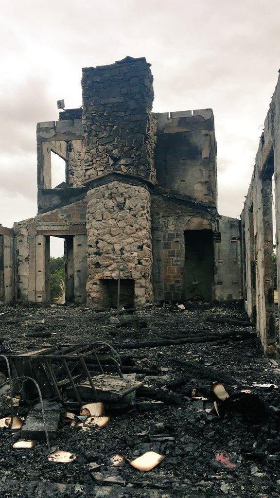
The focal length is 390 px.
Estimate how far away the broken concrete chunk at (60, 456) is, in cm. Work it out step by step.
Edge pixels: (48, 457), (76, 457)
Real span ≈ 25.5 cm
Span in pixels = 76 - 48 = 28 px
Depth = focal length · real span / span in pixels = 390 · 25.5 / 28 = 355.2 cm
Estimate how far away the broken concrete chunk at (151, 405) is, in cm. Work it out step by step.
Edge pixels: (135, 407), (164, 404)
Real span ≈ 33.5 cm
Span in pixels = √((164 - 135)² + (407 - 404)²) = 29 px
Depth = focal length · real span / span in pixels = 390 · 33.5 / 29 = 450.5 cm
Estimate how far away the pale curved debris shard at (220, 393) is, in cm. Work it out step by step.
Edge pixels: (214, 384), (225, 400)
Real span ≈ 22.8 cm
Span in pixels = √((225 - 214)² + (400 - 384)²) = 19 px
Depth = focal length · real span / span in pixels = 390 · 22.8 / 19 = 468.0 cm
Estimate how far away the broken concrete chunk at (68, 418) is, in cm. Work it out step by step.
Edge pixels: (61, 418), (75, 418)
Real span ≈ 15.5 cm
Span in pixels = 75 - 61 = 14 px
Depth = focal length · real span / span in pixels = 390 · 15.5 / 14 = 431.8 cm
